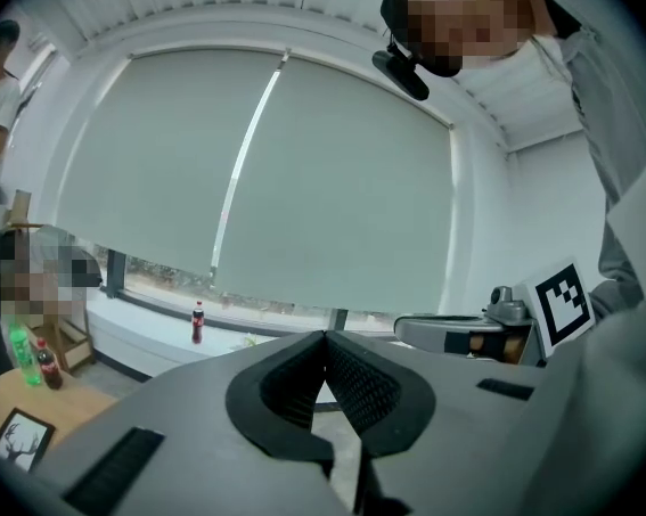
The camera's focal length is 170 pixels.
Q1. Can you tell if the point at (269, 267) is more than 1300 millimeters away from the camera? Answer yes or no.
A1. no

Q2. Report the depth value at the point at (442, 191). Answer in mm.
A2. about 1364 millimeters

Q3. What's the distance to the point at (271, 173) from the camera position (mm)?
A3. about 986 millimeters

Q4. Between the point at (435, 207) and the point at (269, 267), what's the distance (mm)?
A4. about 1463 millimeters

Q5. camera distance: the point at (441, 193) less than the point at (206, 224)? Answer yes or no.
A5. no

